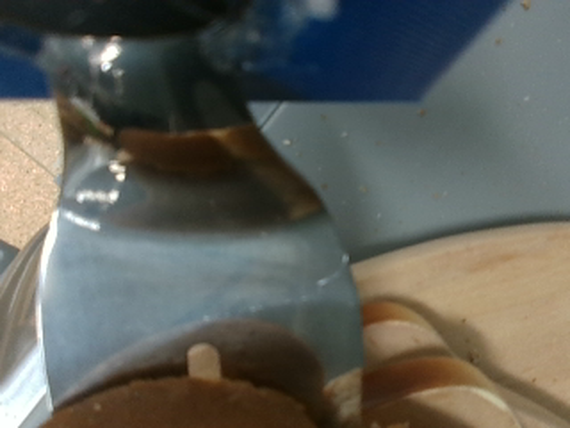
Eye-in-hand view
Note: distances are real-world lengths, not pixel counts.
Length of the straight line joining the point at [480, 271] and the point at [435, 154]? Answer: I'd say 3.0 centimeters.
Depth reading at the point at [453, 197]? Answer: About 13.2 centimeters from the camera.
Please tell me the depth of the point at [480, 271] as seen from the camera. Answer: Depth: 11.8 centimeters.
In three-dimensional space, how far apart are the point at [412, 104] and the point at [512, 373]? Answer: 6.5 centimeters
